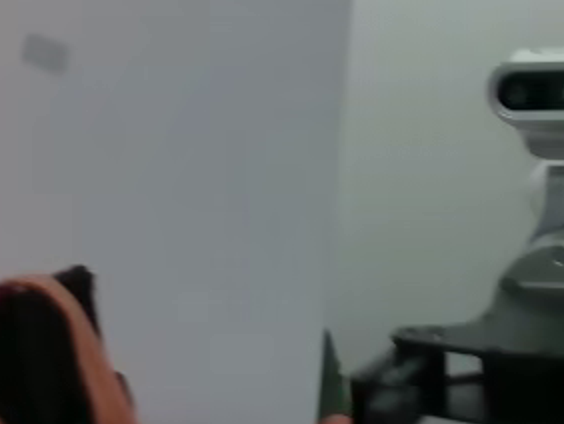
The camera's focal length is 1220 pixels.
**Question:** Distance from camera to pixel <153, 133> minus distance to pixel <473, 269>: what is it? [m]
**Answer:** -1.41 m.

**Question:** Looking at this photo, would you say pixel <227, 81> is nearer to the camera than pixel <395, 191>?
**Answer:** Yes.

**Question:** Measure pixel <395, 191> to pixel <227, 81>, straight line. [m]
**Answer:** 1.42 m.

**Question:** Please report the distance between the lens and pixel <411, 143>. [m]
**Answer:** 2.22 m.

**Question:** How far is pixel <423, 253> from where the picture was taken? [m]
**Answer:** 2.25 m.

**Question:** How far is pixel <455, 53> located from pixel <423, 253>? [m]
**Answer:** 0.37 m.

